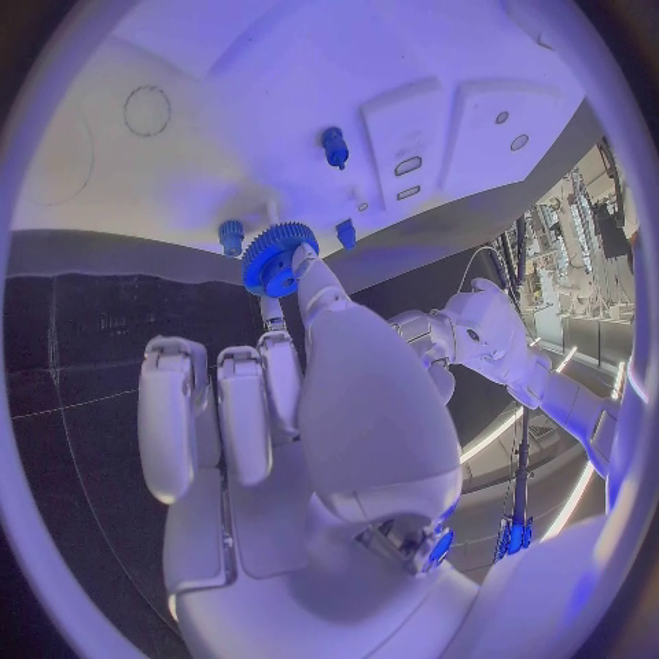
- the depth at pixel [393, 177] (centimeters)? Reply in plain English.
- The distance between the lens and pixel [393, 177] is 13.3 cm.
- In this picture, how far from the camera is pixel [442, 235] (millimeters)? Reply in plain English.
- The depth of pixel [442, 235] is 323 mm.
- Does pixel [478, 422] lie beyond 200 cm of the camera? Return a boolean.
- False
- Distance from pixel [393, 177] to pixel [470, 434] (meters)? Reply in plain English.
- Pixel [393, 177] lies at a distance from pixel [470, 434] of about 1.531 m.
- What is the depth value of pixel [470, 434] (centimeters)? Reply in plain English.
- The camera sees pixel [470, 434] at a depth of 102.1 cm.
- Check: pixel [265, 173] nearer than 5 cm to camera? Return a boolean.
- False
